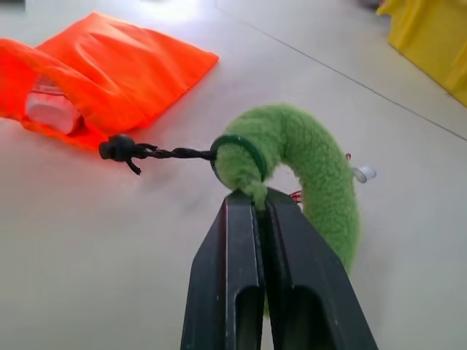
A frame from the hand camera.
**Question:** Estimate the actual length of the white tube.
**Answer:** Somewhere around 4.4 cm.

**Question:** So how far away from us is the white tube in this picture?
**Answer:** Estimated at 20.7 cm.

